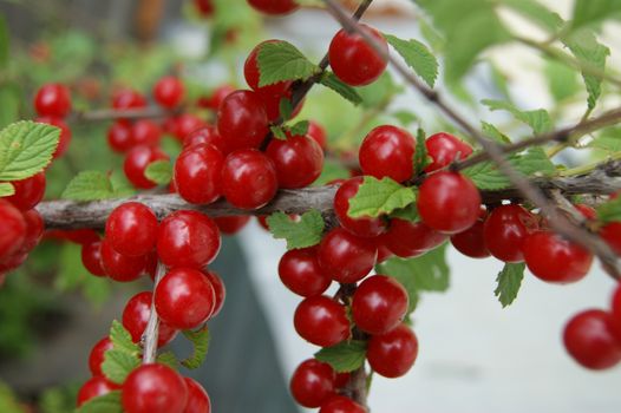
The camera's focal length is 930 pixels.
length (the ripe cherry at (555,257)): 1.3 cm.
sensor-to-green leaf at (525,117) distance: 20.7 cm.
